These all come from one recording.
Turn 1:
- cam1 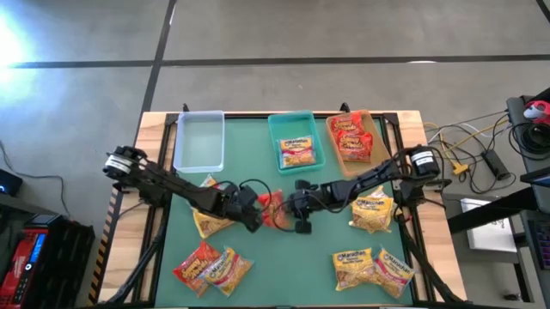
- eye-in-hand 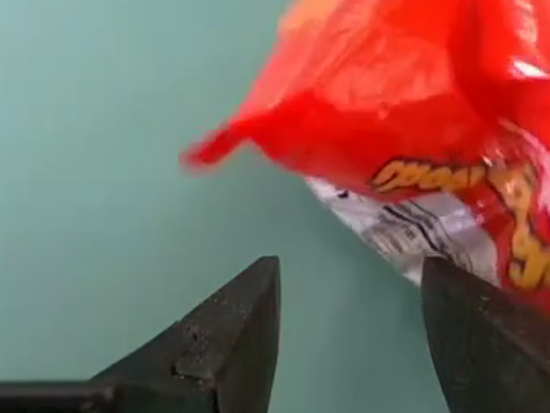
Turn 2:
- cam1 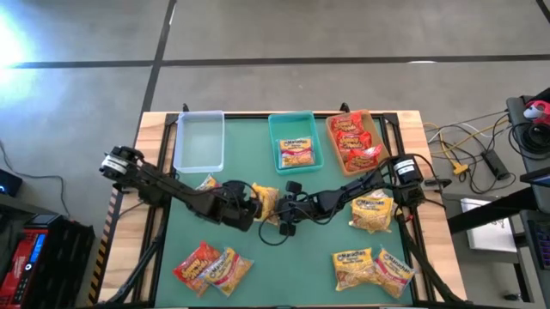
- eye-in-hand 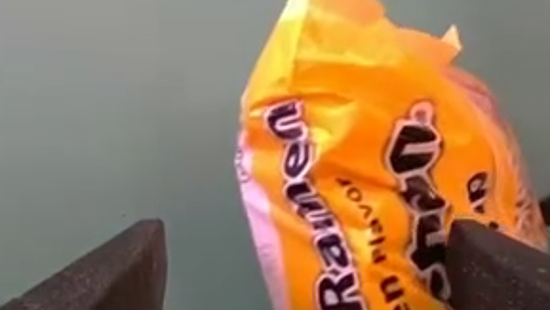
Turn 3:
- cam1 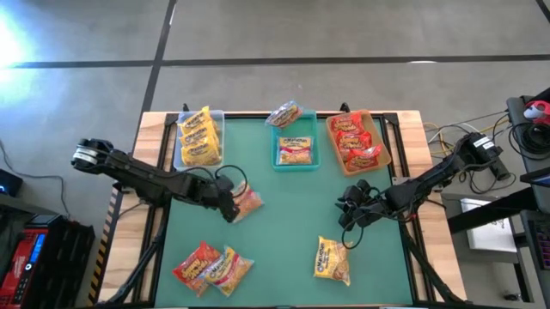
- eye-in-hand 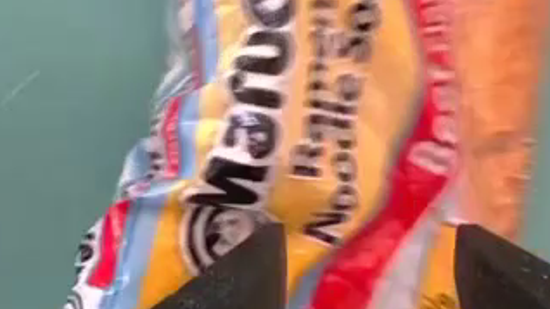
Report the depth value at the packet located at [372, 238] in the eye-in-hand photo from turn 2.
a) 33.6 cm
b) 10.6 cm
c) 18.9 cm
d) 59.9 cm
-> b) 10.6 cm
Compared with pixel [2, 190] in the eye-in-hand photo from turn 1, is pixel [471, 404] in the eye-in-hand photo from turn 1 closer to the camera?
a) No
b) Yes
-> b) Yes
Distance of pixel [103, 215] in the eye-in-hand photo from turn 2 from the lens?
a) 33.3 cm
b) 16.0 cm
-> b) 16.0 cm
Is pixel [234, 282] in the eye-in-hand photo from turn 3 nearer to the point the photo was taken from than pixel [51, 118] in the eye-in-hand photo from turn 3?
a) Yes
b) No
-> a) Yes
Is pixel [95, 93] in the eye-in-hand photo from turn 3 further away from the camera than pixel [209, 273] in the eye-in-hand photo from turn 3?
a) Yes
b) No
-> a) Yes
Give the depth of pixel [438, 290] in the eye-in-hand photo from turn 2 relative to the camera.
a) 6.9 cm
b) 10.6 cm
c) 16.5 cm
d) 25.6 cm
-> b) 10.6 cm
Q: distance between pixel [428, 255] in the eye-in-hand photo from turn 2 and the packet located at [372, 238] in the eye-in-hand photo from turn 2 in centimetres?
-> 1.1 cm
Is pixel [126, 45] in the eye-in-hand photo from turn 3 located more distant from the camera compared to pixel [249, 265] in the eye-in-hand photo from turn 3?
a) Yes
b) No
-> a) Yes
